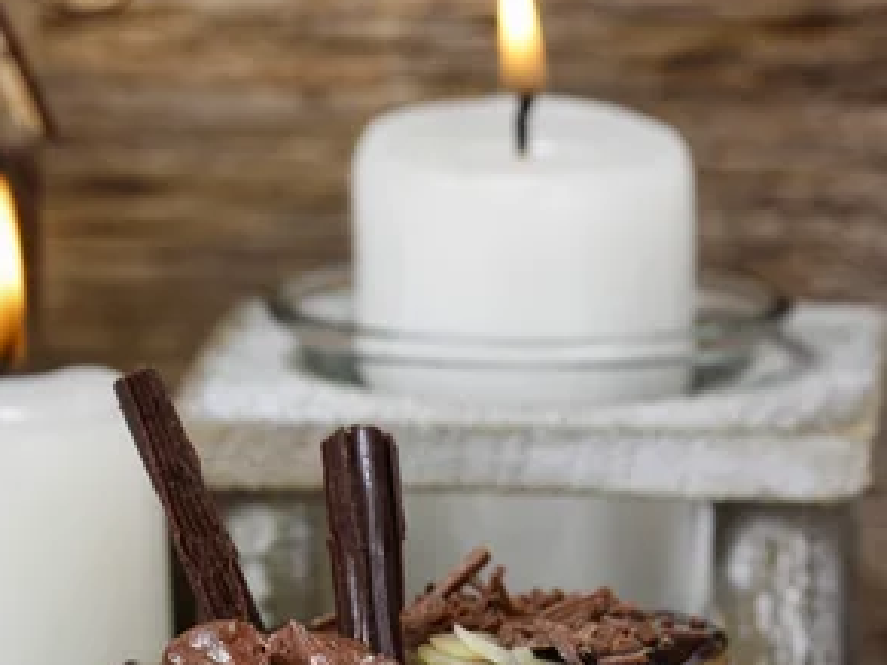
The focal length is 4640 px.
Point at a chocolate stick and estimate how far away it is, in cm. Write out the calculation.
Position in the image: (187, 501)
Opposite edges: (132, 373), (236, 620)
Size in the image = √((236 − 132)² + (620 − 373)²) = 268 px
Real size ≈ 3.6 cm
Depth = focal length × real size / size in the image = 4640 × 3.6 / 268 = 62.3 cm
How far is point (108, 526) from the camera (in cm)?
73.1
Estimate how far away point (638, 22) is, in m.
0.919
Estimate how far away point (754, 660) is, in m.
0.770
